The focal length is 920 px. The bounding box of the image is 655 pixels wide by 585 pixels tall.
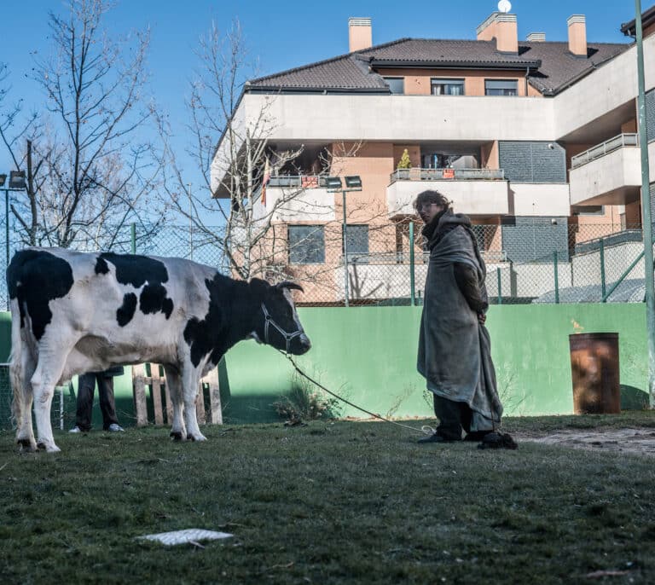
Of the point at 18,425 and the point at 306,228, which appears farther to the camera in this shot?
the point at 306,228

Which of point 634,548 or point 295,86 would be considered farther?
point 295,86

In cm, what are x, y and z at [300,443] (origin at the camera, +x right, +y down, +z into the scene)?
(-26, 147, 901)

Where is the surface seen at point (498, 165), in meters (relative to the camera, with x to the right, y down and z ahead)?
(7.32, -5.42, 39.47)

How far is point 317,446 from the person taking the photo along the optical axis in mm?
8469

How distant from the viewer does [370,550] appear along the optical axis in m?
4.27

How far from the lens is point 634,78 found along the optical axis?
3359 cm

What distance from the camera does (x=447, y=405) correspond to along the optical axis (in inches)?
346

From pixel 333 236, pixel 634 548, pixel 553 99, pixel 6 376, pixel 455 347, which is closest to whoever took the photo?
pixel 634 548

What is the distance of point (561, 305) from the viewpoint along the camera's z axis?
16.5m

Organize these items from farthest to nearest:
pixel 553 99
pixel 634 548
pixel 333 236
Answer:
1. pixel 553 99
2. pixel 333 236
3. pixel 634 548

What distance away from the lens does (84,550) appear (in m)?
4.39

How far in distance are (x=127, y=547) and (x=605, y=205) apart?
3710 cm

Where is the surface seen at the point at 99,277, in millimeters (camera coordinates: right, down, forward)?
(-2300, -150, 9297)

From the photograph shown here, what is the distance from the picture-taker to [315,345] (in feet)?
50.6

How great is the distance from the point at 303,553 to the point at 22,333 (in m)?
5.67

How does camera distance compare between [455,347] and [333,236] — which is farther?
[333,236]

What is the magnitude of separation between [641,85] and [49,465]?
13.6 meters

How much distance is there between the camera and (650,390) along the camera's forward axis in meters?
16.2

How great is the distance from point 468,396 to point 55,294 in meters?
4.08

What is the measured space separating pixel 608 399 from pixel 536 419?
7.76 ft

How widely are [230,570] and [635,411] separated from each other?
1301cm

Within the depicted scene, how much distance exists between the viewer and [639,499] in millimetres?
5391
